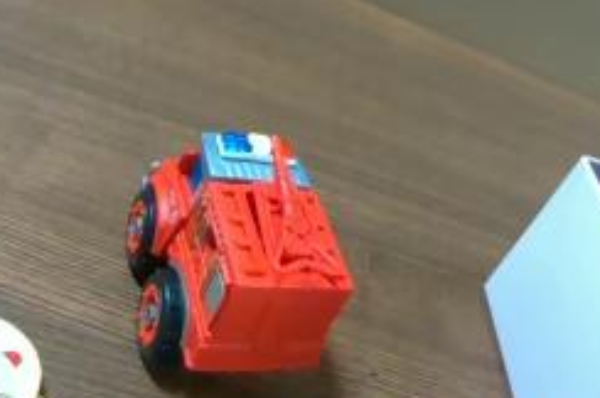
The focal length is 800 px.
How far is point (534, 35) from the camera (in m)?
0.642
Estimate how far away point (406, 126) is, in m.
0.505
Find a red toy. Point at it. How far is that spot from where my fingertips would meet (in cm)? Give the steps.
Where the fingertips would meet: pixel (315, 370), depth ~ 9.5 cm
Red toy: pixel (234, 254), depth ~ 25.7 cm
Forward = object depth - fingertip depth = 25.7 - 9.5 = 16.2 cm
Right of the fingertips ~ -2.7 cm
Down from the fingertips ~ 2.0 cm
Total distance = sqrt(forward**2 + right**2 + down**2) = sqrt(16.2**2 + (-2.7)**2 + 2.0**2) = 16.5 cm
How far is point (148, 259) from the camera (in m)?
0.307
